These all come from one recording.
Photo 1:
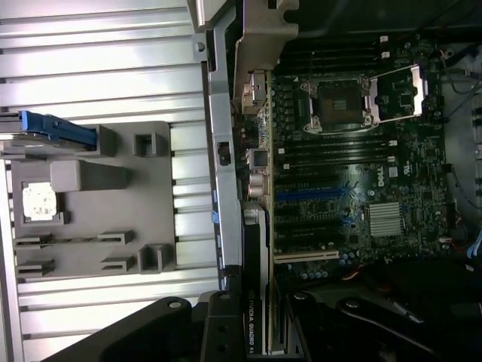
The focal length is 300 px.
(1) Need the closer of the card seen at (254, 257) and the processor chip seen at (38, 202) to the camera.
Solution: card
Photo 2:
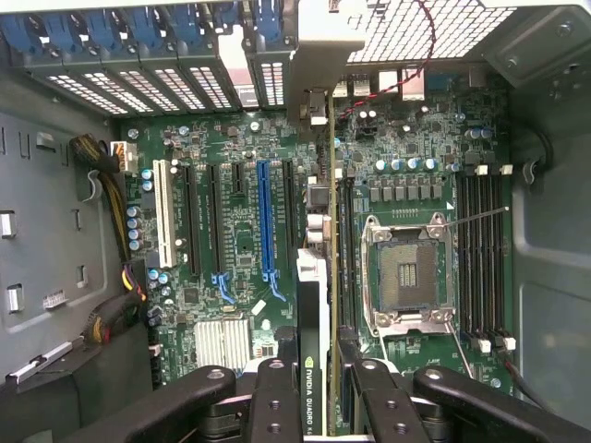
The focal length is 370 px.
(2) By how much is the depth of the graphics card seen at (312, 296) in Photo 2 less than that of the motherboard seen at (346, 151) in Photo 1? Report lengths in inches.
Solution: 10.6
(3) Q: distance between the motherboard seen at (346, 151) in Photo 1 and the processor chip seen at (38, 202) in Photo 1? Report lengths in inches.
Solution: 16.5
